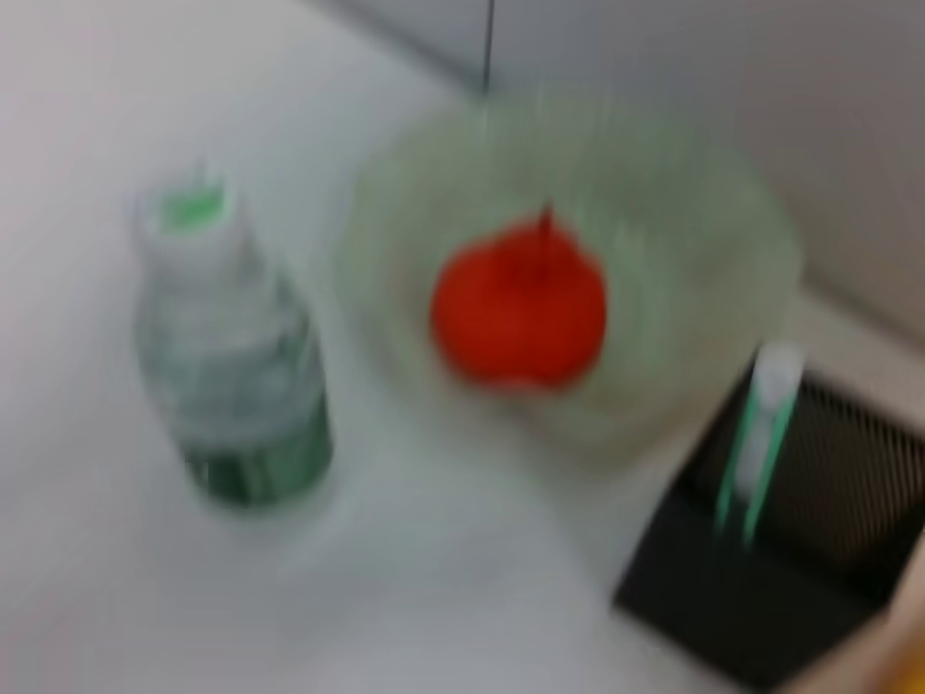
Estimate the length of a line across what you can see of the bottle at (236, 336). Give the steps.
Actual size ≈ 5.6 cm
Edges: (142, 372), (305, 311)
Apparent size = √((305 − 142)² + (372 − 311)²) = 174 px
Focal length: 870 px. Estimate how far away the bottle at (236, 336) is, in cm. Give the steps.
Distance = focal length × actual size ÷ apparent size = 870 × 5.6 ÷ 174 = 28.0 cm
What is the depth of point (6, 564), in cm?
36.5
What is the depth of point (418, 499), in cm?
39.2
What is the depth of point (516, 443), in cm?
41.3
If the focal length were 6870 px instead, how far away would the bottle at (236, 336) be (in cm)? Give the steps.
Distance = focal length × actual size ÷ apparent size = 6870 × 5.6 ÷ 174 = 221.1 cm
